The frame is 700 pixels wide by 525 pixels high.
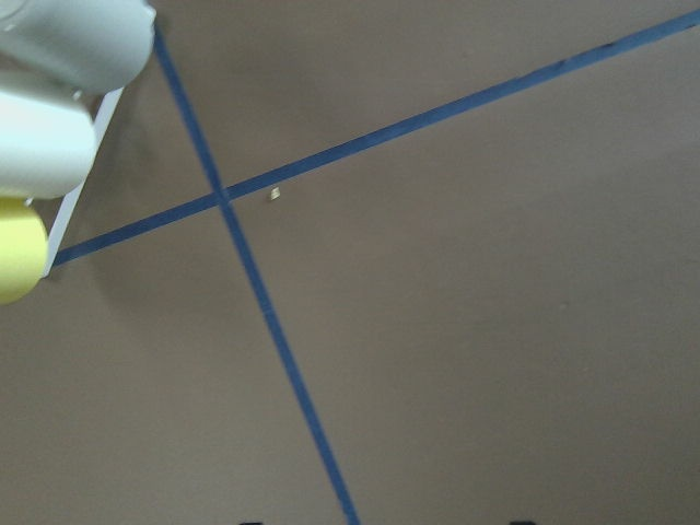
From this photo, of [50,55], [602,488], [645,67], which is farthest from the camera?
[602,488]

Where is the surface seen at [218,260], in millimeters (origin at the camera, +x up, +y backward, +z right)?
(4, -382, -99)

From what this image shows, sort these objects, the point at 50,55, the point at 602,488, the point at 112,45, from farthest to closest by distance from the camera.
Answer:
1. the point at 602,488
2. the point at 112,45
3. the point at 50,55

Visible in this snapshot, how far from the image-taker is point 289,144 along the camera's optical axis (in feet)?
1.215

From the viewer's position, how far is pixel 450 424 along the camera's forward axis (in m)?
0.380

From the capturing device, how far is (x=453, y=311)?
372mm

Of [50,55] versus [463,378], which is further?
[463,378]

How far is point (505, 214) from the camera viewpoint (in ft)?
1.191

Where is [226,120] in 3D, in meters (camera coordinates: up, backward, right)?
(0.106, -0.372, -0.090)

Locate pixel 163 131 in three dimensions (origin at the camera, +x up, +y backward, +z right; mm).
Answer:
(99, -377, -138)

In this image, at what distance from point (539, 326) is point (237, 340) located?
8.80 inches

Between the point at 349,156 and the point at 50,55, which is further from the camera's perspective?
the point at 349,156

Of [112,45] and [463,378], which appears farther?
[463,378]

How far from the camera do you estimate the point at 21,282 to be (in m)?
0.298

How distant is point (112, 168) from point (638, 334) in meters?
0.404

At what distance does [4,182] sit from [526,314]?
0.334m

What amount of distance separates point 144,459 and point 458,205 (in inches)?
12.28

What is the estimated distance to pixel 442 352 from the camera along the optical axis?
0.375 m

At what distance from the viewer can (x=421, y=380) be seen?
378 mm

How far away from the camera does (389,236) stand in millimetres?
371

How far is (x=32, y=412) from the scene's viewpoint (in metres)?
0.404

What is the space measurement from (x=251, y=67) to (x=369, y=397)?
0.846 feet
